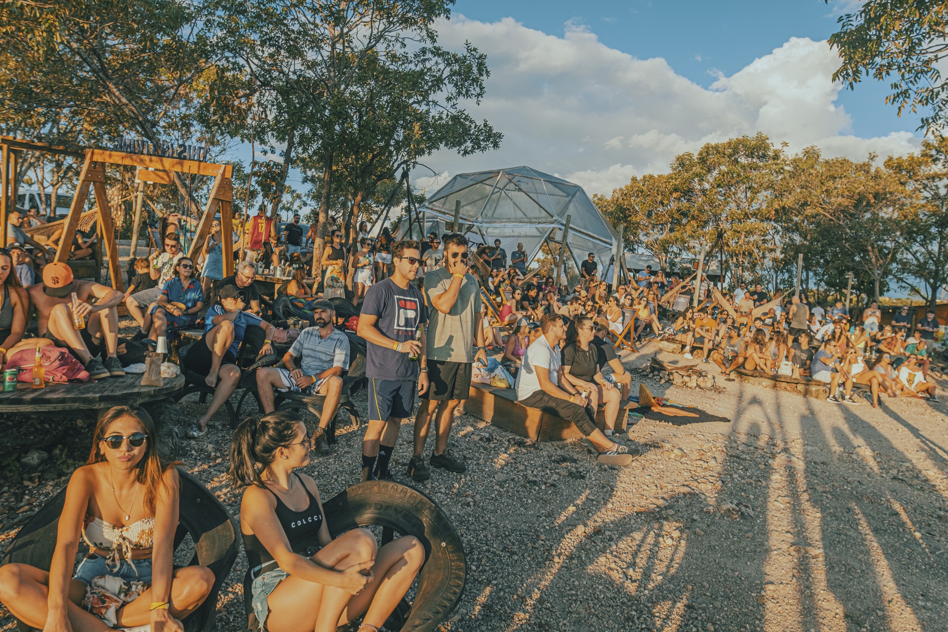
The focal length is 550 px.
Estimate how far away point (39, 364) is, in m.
3.527
